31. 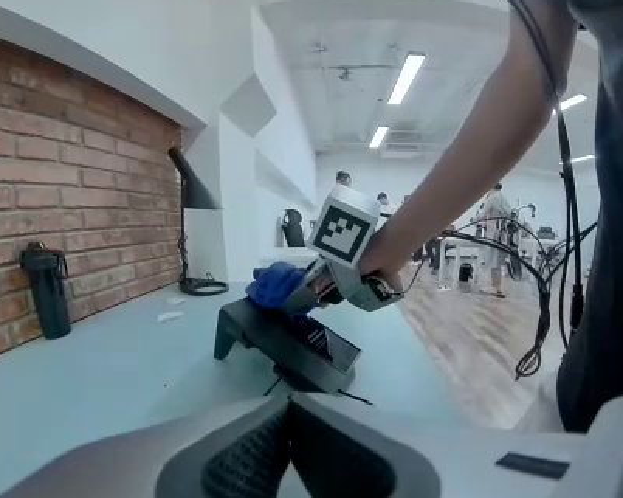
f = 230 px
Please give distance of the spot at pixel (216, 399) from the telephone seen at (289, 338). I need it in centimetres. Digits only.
12.6
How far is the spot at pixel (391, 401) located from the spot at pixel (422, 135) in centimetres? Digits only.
631.5
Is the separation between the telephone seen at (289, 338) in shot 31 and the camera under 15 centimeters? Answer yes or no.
no
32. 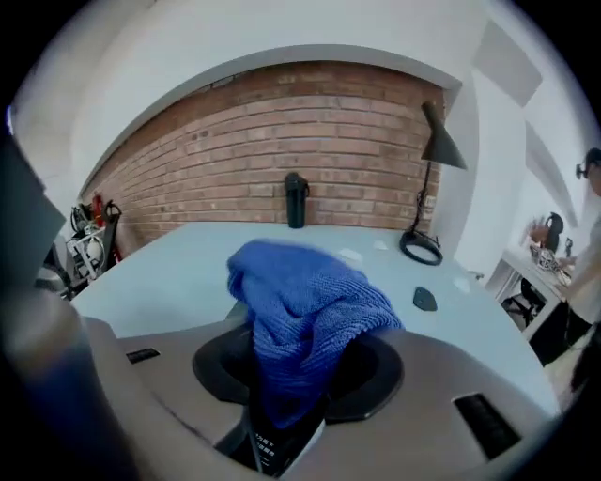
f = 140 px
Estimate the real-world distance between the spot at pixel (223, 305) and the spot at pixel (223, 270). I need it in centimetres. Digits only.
12.3
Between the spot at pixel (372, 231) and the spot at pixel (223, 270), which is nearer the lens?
spot at pixel (223, 270)
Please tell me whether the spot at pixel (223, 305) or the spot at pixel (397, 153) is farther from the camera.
spot at pixel (397, 153)
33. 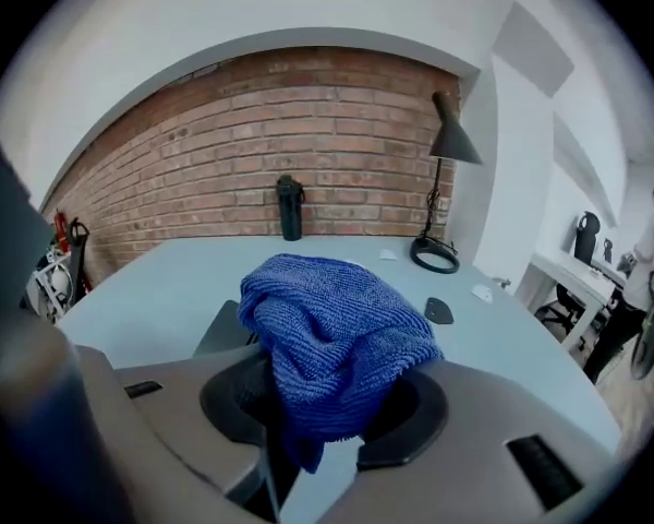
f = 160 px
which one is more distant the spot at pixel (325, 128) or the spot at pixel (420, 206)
spot at pixel (420, 206)
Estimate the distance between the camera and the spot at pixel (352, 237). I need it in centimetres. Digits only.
59.9
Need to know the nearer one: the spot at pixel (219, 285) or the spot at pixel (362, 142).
spot at pixel (219, 285)
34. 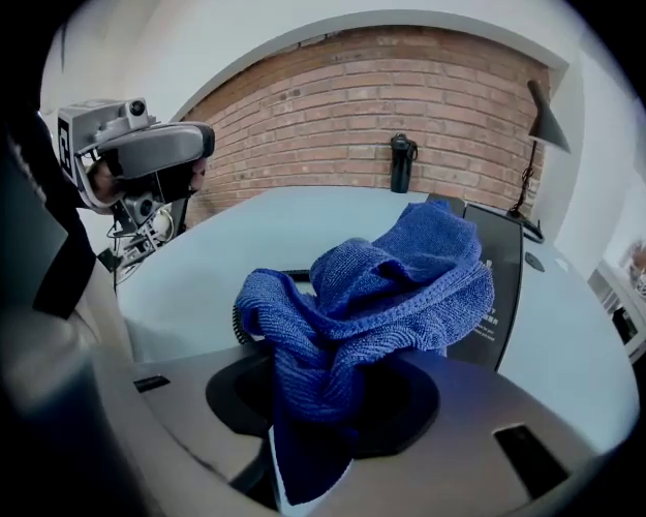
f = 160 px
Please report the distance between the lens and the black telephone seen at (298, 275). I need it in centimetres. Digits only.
20.6
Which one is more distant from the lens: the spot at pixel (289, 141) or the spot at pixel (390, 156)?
spot at pixel (289, 141)
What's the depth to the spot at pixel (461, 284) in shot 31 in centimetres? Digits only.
445.4
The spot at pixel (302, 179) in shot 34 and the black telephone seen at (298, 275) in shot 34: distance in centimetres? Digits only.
67.9
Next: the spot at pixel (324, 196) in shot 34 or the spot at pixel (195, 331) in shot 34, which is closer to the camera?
spot at pixel (195, 331) in shot 34
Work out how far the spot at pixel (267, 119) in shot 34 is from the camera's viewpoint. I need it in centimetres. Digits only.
60.4
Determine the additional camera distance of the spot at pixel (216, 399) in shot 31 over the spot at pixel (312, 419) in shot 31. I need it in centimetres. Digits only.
16.5
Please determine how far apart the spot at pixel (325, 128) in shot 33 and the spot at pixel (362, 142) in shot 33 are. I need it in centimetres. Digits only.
13.2
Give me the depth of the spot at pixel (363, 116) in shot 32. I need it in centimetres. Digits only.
40.6
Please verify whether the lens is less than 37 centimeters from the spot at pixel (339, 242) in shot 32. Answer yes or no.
no
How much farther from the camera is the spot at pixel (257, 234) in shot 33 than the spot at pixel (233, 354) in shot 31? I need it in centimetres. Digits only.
26.2
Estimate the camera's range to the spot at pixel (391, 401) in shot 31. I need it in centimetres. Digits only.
26.1
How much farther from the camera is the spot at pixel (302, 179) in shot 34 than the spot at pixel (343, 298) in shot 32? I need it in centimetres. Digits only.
65.7
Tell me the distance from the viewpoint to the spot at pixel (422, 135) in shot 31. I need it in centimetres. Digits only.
523.2
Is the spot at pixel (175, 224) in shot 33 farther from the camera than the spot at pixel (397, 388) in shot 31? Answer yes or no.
yes
